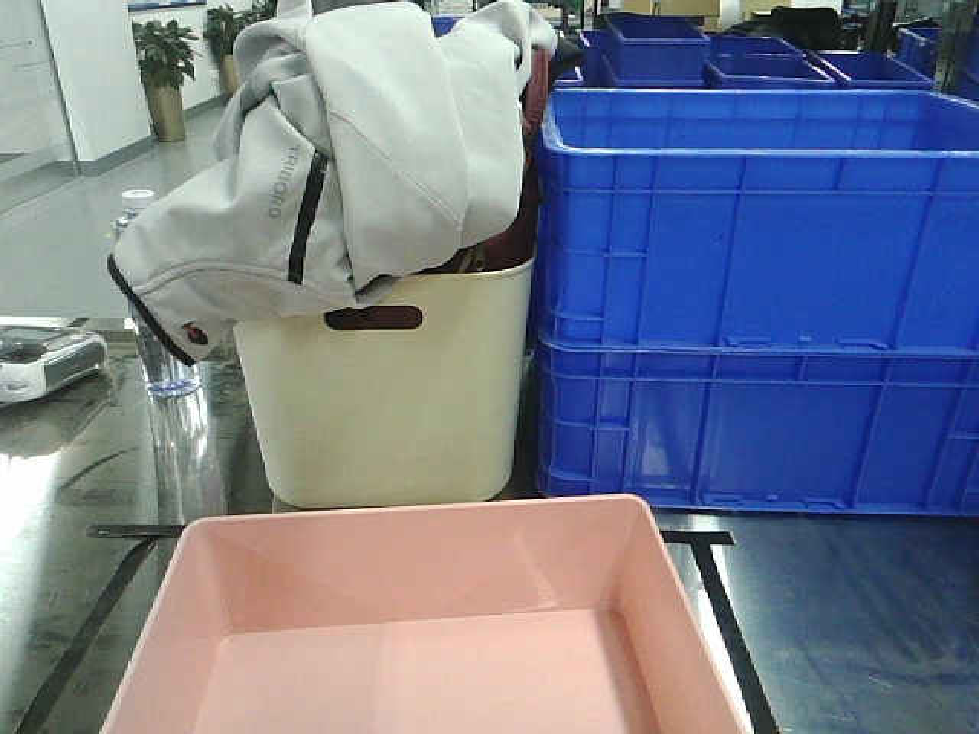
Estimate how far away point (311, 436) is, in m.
0.639
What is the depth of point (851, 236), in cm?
57.5
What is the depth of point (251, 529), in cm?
52.6
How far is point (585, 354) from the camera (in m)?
0.621
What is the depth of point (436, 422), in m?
0.640
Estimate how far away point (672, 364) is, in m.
0.626
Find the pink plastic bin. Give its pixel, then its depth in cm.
(574, 609), 57.4 cm
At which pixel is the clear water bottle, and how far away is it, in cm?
(170, 375), 86.5 cm
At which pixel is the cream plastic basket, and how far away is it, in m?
(410, 393), 0.626 m
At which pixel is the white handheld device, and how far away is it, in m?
(37, 361), 0.828 m
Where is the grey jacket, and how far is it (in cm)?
(357, 149), 45.9 cm
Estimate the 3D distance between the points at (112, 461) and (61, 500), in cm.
7.4
